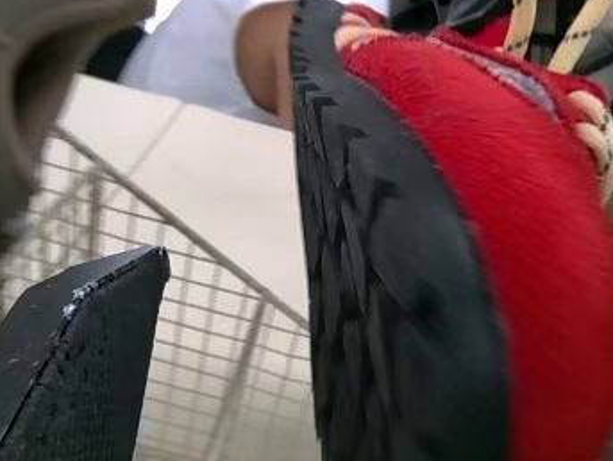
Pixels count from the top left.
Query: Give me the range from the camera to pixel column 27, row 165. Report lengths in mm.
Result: Around 190 mm.
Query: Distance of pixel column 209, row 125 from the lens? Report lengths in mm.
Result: Around 737 mm.
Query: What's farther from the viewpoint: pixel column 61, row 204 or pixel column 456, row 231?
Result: Pixel column 61, row 204.
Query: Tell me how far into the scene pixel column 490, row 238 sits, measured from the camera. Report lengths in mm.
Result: Around 75 mm.
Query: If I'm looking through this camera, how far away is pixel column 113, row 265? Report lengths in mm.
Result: Around 87 mm.
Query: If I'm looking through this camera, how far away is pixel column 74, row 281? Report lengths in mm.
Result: Around 81 mm.
